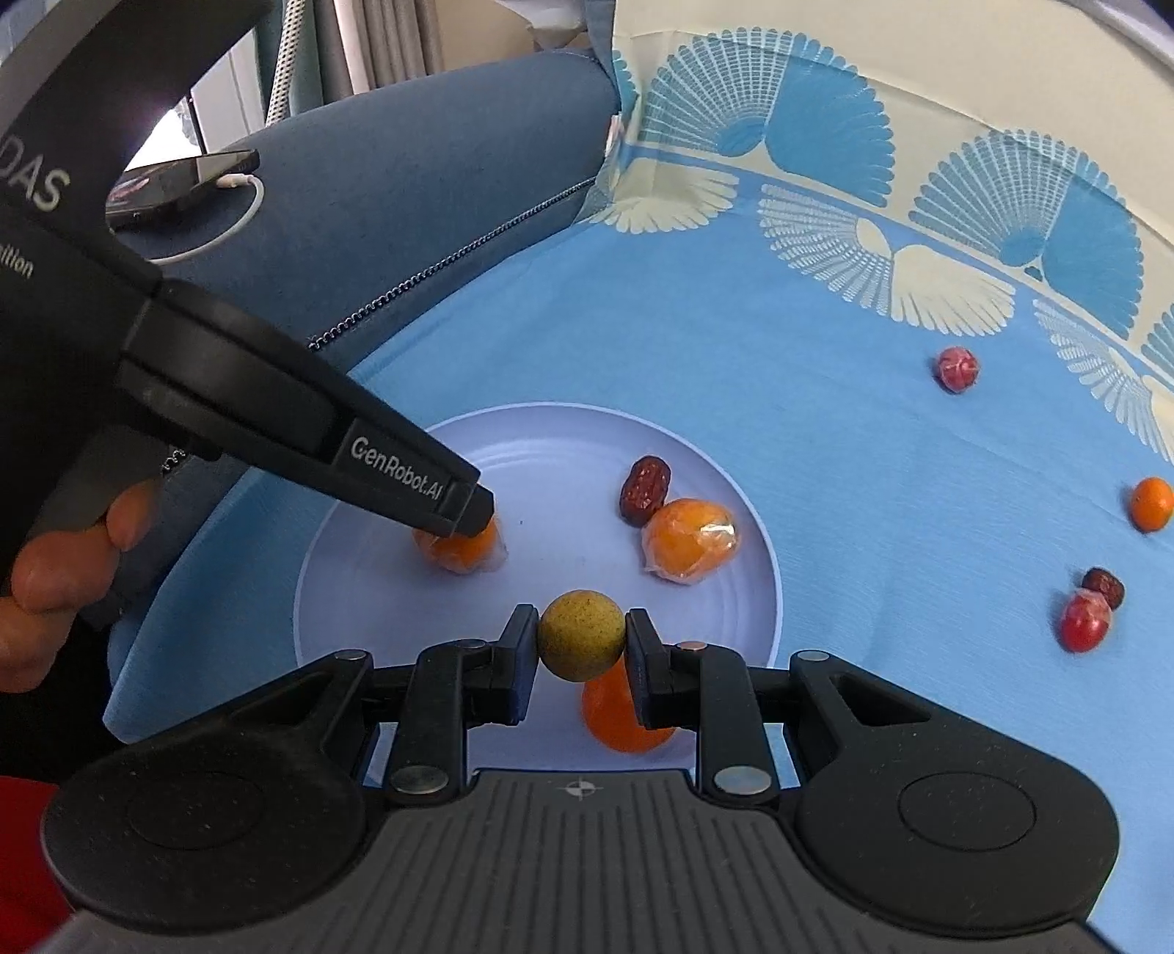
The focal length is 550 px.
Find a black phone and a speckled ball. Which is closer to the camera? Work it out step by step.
Black phone: pixel (184, 184), depth: about 19.6 cm
Speckled ball: pixel (582, 635), depth: about 12.5 cm
Depths: 12.5 < 19.6
Answer: speckled ball
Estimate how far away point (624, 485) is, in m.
0.252
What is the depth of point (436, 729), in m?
0.068
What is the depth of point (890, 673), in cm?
19.7
